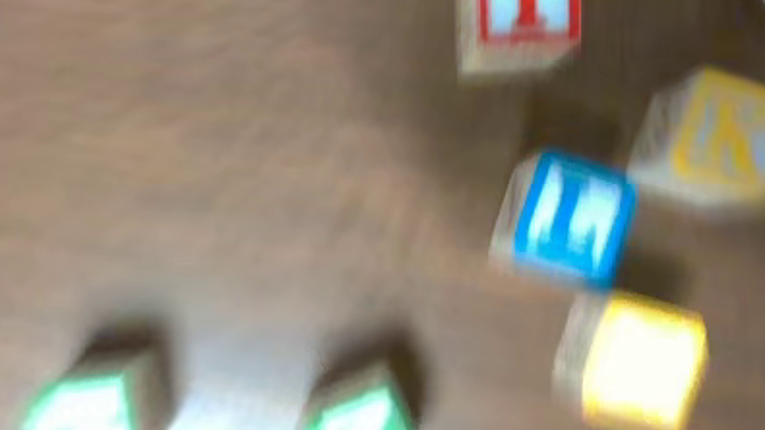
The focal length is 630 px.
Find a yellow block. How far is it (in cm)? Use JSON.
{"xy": [645, 365], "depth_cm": 18.7}
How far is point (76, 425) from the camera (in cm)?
19.5
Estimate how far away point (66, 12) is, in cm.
21.5
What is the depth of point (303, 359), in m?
0.222
